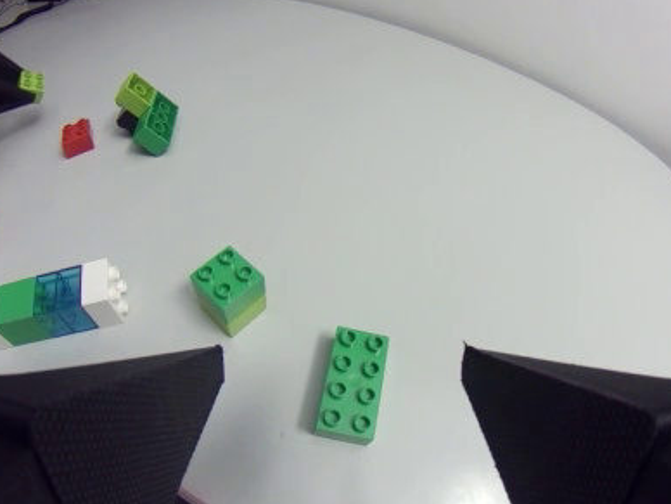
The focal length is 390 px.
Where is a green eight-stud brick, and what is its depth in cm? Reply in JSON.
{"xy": [350, 381], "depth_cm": 20.8}
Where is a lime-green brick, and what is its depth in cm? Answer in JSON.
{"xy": [230, 290], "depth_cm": 20.7}
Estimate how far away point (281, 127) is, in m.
0.364
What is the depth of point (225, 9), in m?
0.559
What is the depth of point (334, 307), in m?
0.256
